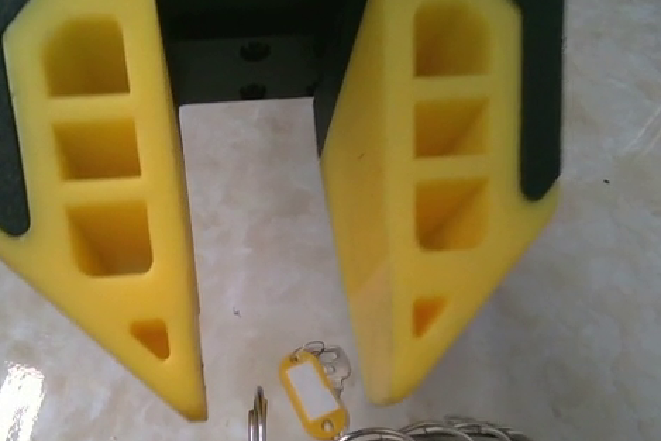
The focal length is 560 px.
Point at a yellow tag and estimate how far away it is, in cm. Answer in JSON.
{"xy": [320, 410], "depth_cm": 27.6}
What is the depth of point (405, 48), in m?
0.075
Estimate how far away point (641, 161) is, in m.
0.414
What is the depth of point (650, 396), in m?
0.298
